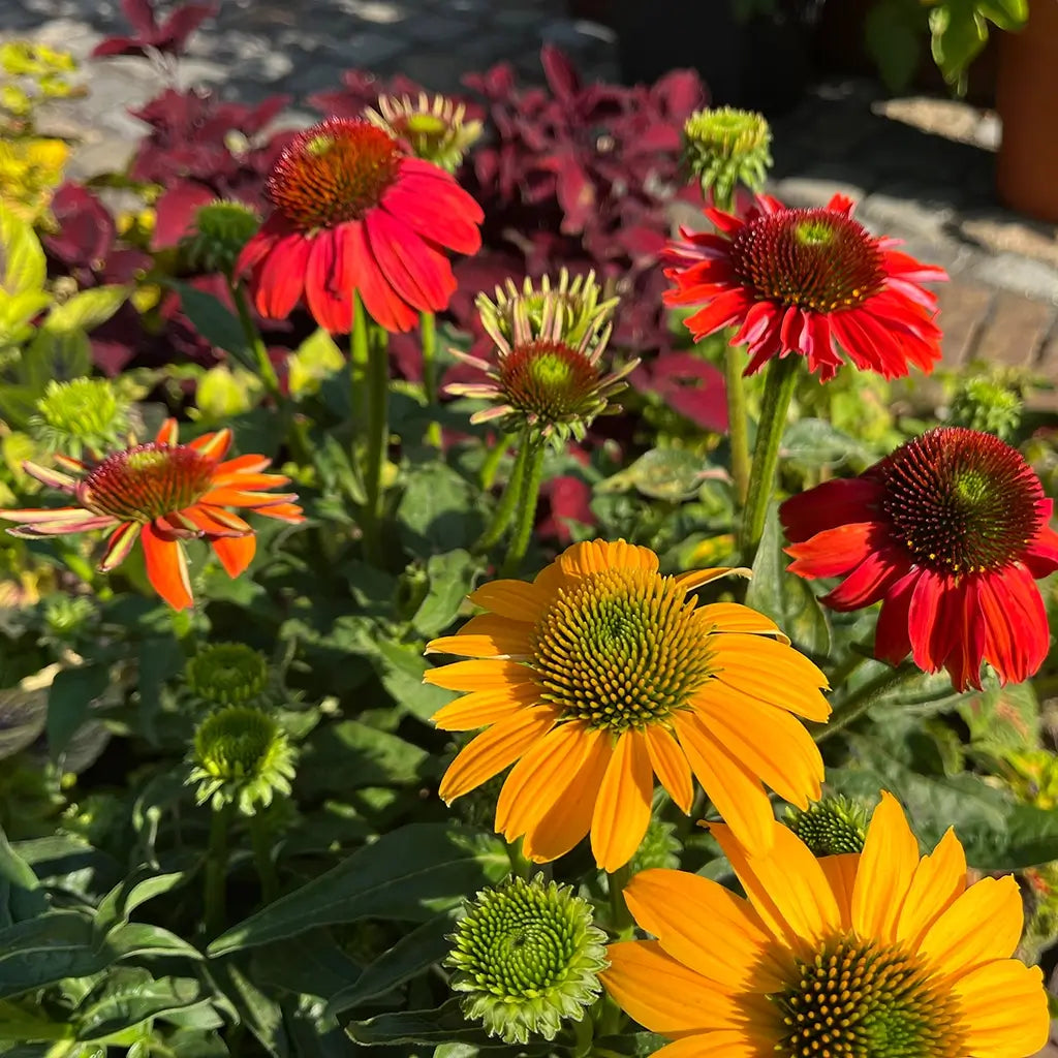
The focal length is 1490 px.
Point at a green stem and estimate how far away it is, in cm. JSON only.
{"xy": [766, 450], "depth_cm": 38.2}
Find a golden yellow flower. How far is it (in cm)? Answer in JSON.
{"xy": [625, 703], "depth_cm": 30.7}
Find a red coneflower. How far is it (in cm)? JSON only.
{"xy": [808, 288], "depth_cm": 36.2}
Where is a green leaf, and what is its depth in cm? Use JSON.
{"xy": [376, 884], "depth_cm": 35.7}
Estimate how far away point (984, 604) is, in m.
0.34
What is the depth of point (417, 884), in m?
0.36
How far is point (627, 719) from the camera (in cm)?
30.7
